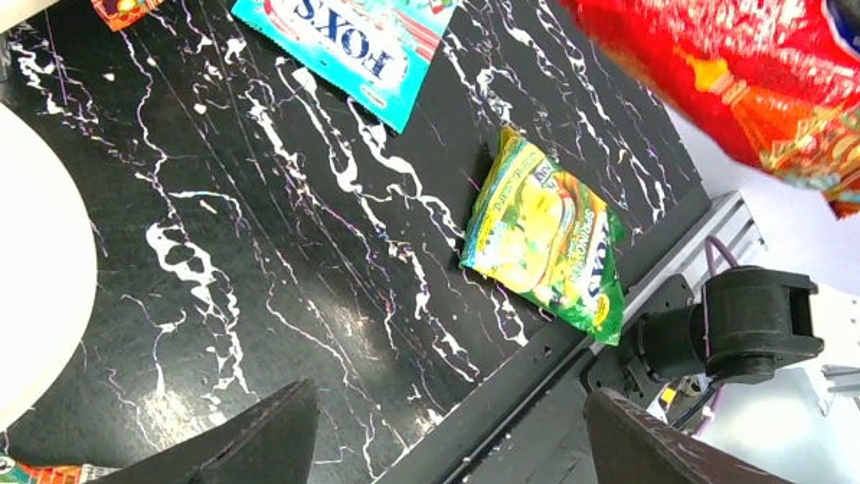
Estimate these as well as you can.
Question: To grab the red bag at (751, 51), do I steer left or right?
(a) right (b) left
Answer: (a) right

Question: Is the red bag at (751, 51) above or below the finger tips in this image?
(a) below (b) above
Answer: (b) above

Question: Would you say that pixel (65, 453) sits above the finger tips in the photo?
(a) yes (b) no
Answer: (b) no

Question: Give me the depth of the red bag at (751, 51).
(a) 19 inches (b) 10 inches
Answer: (b) 10 inches

